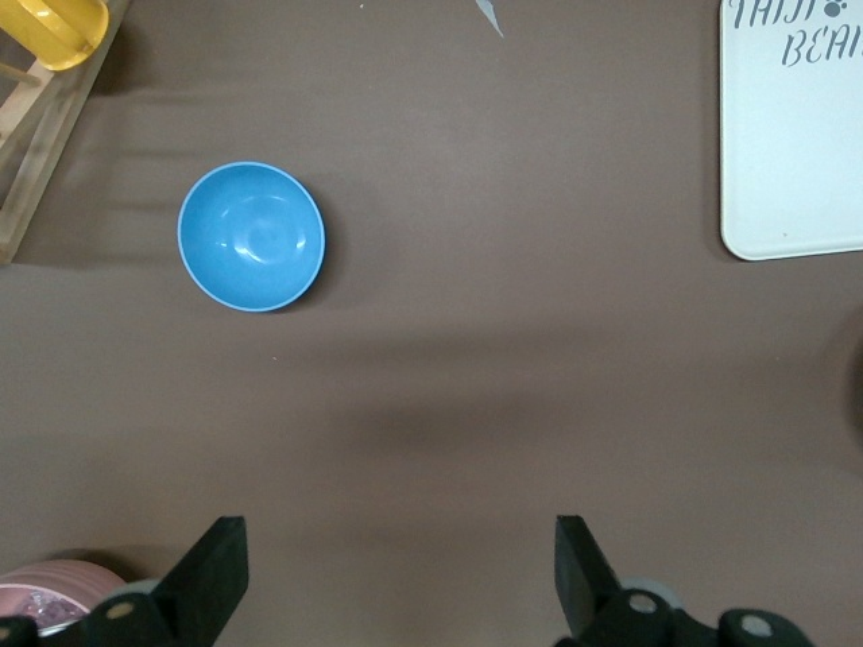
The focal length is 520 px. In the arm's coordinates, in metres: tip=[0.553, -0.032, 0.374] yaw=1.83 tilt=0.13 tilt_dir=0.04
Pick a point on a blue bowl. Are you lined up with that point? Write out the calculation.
Blue bowl: at (250, 228)
Going straight down, the gripper lands at: (435, 312)
Gap right in the image ≈ -0.179 m
Gap up in the image ≈ 0.089 m
Image right, in the arm's axes = (cos(yaw), sin(yaw)) = (cos(1.83), sin(1.83)) = (-0.256, 0.967)
Image up, in the arm's axes = (-sin(yaw), cos(yaw)) = (-0.967, -0.256)
Move = gap right × image right + gap up × image up = -0.179 × (-0.256, 0.967) + 0.089 × (-0.967, -0.256) = (-0.040, -0.196) m
Goal = tip + move = (0.553, -0.032) + (-0.040, -0.196) = (0.513, -0.228) m
Distance to move = √((-0.040)² + (-0.196)²) = 0.200 m
Lined up (within 0.02 m)? 0.200 ≥ 0.02, so no
